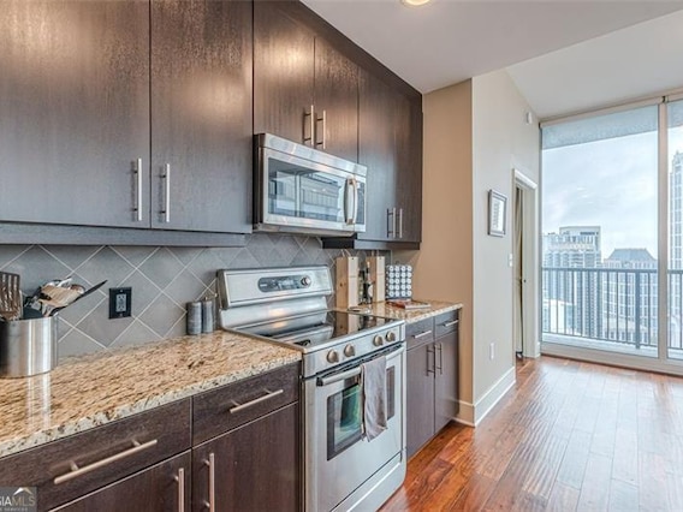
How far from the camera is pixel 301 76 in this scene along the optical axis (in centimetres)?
192

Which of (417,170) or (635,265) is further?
(635,265)

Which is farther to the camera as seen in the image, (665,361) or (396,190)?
(665,361)

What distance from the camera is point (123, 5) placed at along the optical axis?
126 cm

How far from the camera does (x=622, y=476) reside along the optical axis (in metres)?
2.12

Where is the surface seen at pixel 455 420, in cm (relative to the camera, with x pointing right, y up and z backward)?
(87, -125, -282)

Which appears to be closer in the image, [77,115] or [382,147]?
[77,115]

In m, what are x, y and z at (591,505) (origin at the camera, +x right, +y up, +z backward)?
(1.28, -1.28, -1.89)

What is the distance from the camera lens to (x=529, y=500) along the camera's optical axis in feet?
6.33

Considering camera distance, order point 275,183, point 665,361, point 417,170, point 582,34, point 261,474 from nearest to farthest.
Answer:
point 261,474, point 275,183, point 582,34, point 417,170, point 665,361

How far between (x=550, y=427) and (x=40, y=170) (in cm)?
328

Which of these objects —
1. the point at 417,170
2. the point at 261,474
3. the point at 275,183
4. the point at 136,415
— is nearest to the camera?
the point at 136,415

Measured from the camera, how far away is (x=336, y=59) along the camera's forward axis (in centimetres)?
215

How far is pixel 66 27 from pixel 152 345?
1.16 metres

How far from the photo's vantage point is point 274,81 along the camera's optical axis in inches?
69.8

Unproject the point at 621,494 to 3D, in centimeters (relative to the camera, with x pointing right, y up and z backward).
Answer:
(150, -128, -197)

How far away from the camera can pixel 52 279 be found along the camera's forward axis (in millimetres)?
1376

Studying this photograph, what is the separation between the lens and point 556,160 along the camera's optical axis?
15.2ft

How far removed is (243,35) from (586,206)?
4.38m

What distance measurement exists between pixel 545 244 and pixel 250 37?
436cm

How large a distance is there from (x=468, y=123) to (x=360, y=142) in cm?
98

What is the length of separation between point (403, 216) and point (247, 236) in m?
1.25

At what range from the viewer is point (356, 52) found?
7.45ft
